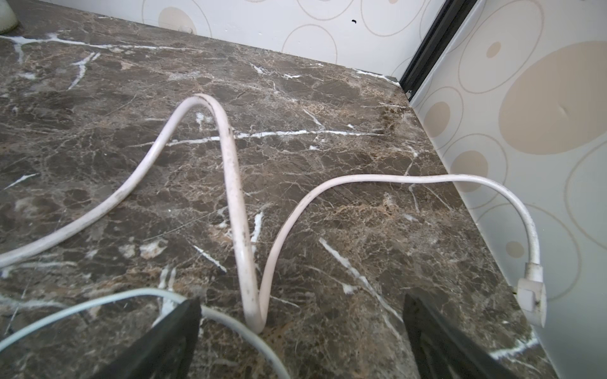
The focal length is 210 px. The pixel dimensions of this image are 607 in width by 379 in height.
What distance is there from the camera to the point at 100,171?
6.75 inches

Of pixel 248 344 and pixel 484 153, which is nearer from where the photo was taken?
pixel 248 344

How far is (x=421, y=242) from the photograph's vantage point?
0.201 meters

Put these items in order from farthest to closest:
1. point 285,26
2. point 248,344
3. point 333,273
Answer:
point 285,26 → point 333,273 → point 248,344

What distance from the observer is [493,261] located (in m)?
0.207

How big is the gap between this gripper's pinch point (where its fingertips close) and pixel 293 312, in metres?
0.059

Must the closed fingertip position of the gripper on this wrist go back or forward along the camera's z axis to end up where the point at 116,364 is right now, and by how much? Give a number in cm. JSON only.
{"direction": "back", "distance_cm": 3.5}

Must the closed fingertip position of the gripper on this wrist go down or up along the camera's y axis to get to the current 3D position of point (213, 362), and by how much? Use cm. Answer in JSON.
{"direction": "down", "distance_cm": 4.4}

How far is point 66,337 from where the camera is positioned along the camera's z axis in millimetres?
116

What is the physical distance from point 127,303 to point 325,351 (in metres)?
0.127

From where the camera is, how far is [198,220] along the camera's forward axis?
0.167 metres

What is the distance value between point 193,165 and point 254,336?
0.141 m

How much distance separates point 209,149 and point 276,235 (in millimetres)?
105

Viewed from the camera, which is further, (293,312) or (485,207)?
(485,207)

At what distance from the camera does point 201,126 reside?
0.221 m

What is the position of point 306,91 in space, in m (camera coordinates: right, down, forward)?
(0.005, -0.129, 0.299)

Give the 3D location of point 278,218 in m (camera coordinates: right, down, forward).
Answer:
(-0.021, 0.024, 0.183)

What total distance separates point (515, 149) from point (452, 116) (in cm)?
10.9

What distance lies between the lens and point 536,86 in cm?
24.3

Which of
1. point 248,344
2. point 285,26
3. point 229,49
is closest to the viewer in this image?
point 248,344

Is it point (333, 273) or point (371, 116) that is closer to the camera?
point (333, 273)

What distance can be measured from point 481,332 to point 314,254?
143 millimetres

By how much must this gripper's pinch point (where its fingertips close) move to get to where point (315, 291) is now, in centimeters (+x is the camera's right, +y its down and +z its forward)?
(0.9, 2.0, 6.2)

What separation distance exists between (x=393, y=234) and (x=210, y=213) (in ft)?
0.538

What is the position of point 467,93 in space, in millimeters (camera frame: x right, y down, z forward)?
(249, -136, 321)

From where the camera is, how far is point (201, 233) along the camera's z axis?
0.531 ft

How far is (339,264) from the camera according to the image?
0.564 feet
